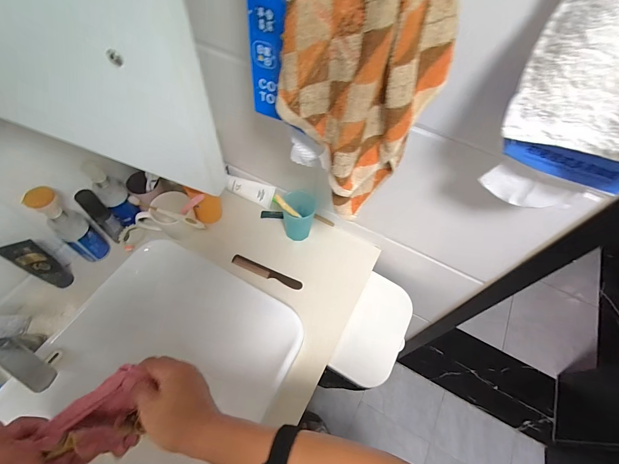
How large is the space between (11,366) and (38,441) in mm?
191

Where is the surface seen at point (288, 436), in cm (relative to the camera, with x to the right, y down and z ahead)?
(-2.2, 20.9, 31.4)

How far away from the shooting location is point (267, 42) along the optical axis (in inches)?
14.52

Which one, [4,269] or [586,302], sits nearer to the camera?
[4,269]

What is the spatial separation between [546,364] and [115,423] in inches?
66.21

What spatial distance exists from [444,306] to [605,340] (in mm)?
1352

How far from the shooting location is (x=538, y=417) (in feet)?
4.163

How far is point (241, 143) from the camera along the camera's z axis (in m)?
0.721

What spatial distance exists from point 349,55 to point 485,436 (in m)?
1.527

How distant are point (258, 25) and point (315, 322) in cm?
54.0

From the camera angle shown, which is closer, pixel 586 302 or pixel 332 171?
pixel 332 171

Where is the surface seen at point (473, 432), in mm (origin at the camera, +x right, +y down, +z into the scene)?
(663, 811, 1242)

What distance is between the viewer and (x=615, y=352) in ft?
5.018

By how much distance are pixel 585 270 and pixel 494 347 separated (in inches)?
24.90

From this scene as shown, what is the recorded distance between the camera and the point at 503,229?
0.677 metres

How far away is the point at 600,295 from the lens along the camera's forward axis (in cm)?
155.4

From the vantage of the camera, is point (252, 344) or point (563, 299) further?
point (563, 299)

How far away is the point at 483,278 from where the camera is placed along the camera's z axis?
2.309 feet

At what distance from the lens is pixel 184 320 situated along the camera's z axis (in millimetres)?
641

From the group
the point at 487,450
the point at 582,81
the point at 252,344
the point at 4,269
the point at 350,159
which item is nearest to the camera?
the point at 582,81

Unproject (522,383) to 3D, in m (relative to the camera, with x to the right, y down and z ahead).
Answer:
(0.924, 0.656, 1.331)

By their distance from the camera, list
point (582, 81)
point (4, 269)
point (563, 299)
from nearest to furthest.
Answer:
point (582, 81)
point (4, 269)
point (563, 299)

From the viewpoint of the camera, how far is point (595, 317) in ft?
4.906
